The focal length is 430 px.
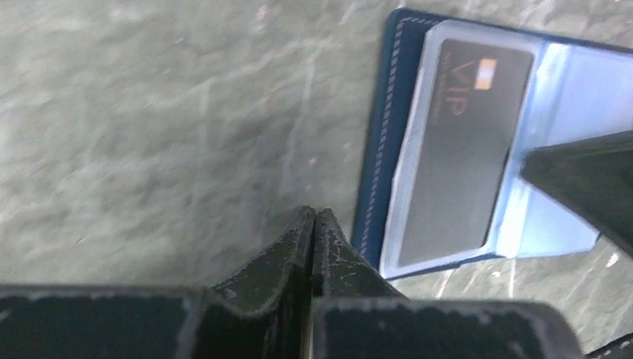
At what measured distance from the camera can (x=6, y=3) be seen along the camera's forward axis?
0.10 m

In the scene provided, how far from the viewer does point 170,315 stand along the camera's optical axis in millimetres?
34

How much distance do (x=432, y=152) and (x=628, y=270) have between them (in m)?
0.21

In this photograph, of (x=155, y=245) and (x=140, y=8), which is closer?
(x=140, y=8)

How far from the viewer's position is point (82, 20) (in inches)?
4.22

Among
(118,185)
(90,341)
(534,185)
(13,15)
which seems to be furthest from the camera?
(534,185)

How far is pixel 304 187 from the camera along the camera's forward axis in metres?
0.15

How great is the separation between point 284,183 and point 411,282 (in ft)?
0.26

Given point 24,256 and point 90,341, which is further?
point 24,256

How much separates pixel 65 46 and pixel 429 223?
13.3 cm

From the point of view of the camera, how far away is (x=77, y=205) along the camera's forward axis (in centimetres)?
12.2

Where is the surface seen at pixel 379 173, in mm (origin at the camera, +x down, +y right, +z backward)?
(-2, 23, -154)

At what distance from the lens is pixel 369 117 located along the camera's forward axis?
0.15 metres

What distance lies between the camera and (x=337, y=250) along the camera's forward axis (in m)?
0.10

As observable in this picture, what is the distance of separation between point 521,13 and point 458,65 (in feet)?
0.14

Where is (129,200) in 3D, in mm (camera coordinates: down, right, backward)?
(6, -55, -127)

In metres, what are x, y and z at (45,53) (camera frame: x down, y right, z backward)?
(-0.031, -0.067, -0.107)

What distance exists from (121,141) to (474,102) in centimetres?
12.0

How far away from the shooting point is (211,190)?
5.37 inches

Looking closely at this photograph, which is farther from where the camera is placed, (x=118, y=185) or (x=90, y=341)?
(x=118, y=185)

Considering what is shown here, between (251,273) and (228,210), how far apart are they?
0.06m

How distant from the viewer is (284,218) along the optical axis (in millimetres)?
151

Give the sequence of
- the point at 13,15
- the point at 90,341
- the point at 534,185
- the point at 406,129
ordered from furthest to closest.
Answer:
the point at 534,185
the point at 406,129
the point at 13,15
the point at 90,341
